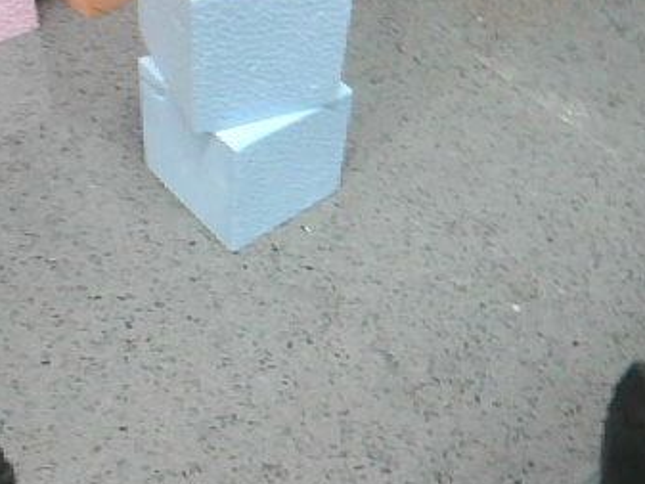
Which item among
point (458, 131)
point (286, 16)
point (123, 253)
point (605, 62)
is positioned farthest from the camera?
point (605, 62)

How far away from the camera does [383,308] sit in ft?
1.23

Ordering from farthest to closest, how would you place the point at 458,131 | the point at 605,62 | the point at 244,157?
the point at 605,62
the point at 458,131
the point at 244,157

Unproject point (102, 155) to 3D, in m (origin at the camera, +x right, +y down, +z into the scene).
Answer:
(-0.096, -0.038, 0.413)

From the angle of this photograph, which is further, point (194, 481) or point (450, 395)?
point (450, 395)

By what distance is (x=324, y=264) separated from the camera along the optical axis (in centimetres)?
38.7

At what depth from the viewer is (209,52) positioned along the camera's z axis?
31.8 cm

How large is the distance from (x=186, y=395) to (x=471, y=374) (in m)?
0.11

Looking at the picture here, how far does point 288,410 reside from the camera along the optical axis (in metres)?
0.34

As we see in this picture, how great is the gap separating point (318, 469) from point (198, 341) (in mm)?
69

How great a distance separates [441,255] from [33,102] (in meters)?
0.20

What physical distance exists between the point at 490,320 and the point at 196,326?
0.12 meters

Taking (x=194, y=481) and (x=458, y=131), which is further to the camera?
(x=458, y=131)

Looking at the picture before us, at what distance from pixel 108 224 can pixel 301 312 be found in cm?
9.0

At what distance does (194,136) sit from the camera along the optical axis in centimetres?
36.1

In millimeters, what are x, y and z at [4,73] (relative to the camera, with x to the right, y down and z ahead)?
(-147, -78, 440)

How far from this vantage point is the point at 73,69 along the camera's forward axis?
1.465ft

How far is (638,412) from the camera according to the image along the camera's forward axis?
0.10 m

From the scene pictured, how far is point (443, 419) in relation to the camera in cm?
34.6

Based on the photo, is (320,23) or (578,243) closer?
(320,23)

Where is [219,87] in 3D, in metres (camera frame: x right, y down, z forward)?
(-0.036, -0.054, 0.331)

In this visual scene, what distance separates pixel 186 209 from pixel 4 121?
9.4 centimetres

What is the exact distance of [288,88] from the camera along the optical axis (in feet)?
1.14
